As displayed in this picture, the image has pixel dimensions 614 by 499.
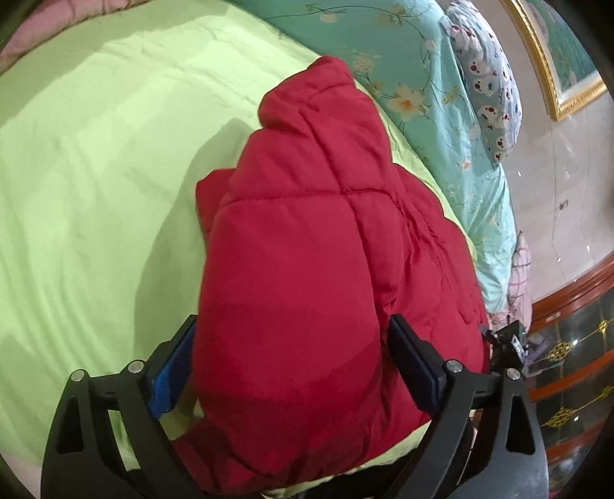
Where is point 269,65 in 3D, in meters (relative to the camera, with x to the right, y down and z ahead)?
(-0.044, -0.309, 0.308)

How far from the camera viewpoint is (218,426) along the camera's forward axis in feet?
0.241

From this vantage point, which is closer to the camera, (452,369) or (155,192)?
(452,369)

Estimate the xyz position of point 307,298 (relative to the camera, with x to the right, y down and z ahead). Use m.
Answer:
(0.004, 0.019, 0.092)

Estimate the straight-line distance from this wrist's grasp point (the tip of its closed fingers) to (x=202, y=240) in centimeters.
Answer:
8.2

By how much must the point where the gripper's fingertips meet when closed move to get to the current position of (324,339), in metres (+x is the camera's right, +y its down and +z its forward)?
(0.012, 0.001, -0.042)

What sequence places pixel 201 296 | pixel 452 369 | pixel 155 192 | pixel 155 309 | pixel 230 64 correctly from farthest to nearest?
pixel 230 64 > pixel 155 192 > pixel 155 309 > pixel 201 296 > pixel 452 369

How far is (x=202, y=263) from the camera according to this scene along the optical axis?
0.151 meters

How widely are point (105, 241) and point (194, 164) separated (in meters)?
0.096

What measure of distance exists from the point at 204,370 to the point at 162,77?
0.906 ft

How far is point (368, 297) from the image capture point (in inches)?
4.08

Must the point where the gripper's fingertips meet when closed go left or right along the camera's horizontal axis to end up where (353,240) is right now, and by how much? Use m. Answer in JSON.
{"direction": "right", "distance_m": 0.027}

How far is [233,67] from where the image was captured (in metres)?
0.253

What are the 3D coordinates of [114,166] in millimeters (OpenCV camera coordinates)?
(-133, -62, 128)

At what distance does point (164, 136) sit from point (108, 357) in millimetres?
172

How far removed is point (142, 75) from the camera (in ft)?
0.522

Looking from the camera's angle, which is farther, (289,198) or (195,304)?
(195,304)

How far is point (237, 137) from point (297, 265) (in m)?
0.181

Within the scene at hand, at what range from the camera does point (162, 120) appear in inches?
6.51

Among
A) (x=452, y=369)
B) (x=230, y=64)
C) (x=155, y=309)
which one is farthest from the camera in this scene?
(x=230, y=64)

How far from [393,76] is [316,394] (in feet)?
1.992

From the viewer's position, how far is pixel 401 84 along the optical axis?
16.60 inches

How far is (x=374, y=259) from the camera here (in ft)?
0.370

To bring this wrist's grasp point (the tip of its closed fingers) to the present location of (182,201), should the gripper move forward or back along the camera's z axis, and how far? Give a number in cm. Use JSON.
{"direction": "forward", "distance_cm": 2.7}

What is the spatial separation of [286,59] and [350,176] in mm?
396

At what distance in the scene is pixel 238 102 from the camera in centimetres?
23.6
